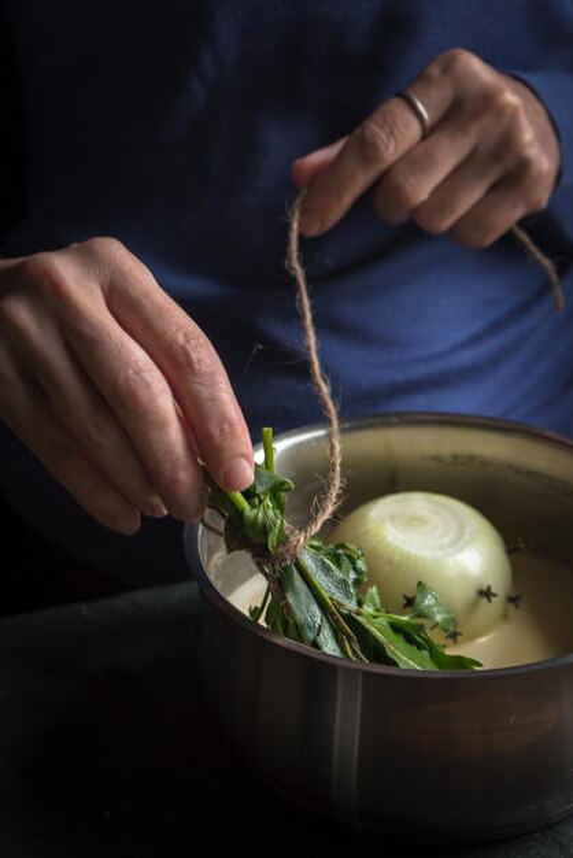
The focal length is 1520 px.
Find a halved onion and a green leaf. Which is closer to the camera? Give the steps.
Halved onion: pixel (432, 555), depth ~ 63.3 cm
Green leaf: pixel (396, 644), depth ~ 56.4 cm
Comparison: 56.4 < 63.3
Closer to the camera: green leaf
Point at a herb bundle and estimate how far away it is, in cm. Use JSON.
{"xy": [326, 583], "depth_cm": 57.8}
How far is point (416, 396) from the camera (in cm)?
80.6
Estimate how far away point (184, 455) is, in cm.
55.4
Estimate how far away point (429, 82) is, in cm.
70.1
